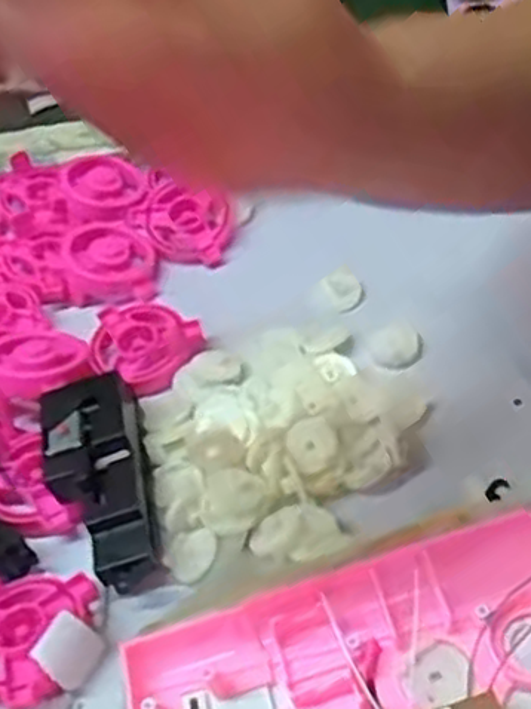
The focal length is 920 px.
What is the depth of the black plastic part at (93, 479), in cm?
39.1
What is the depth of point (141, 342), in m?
0.446
